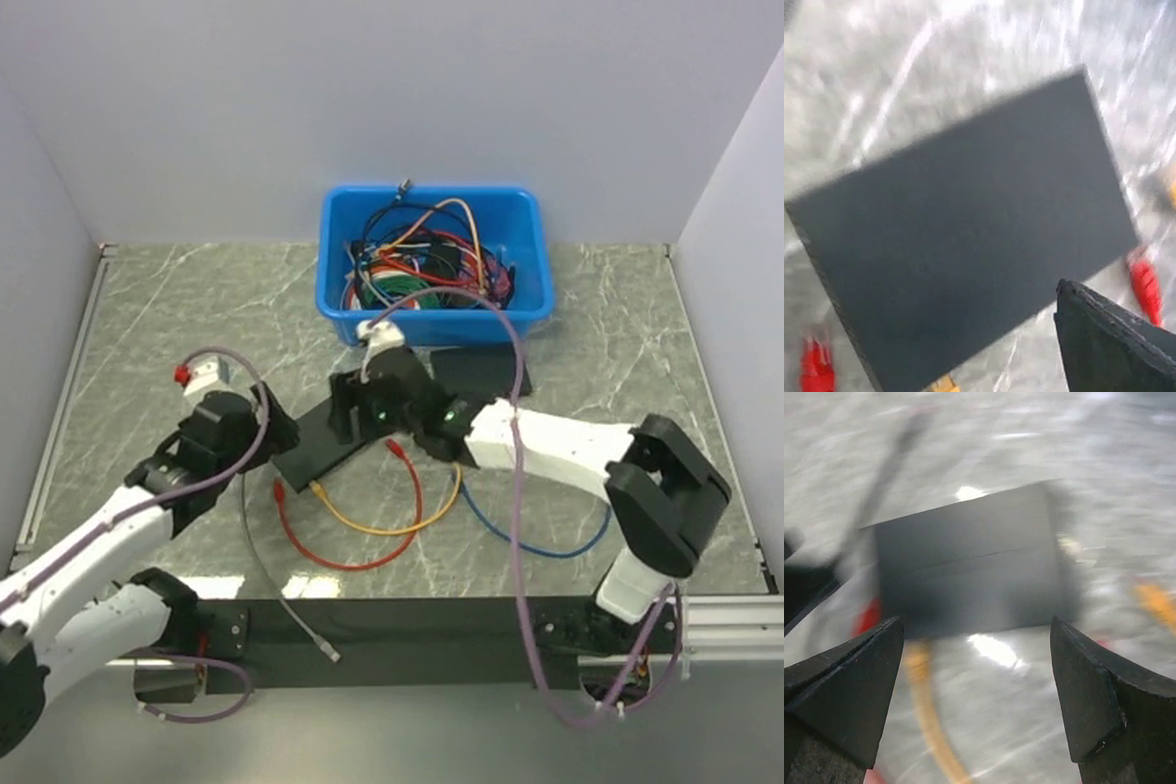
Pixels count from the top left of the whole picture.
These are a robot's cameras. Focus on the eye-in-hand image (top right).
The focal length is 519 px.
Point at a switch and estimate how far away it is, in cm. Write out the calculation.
Pixel: (962, 251)
Edge pixels: (932, 135), (1020, 324)
Apparent span = √((1020 − 932)² + (324 − 135)²) = 208 px
Physical span ≈ 9.8 cm
Distance = focal length × physical span ÷ apparent span = 519 × 9.8 ÷ 208 = 24.5 cm
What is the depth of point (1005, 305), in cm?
24.2
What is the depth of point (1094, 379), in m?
0.115
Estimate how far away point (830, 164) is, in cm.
23.1
